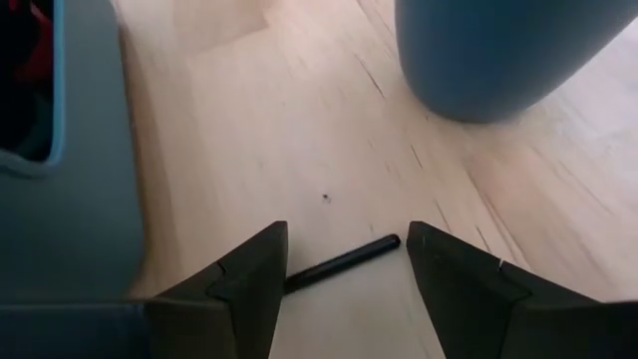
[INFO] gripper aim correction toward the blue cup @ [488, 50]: right by 0.036 meters, up by 0.059 meters
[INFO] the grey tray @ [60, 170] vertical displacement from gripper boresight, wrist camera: up by 0.029 meters
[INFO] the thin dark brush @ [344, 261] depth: 0.105 meters
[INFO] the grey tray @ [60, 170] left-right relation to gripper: left
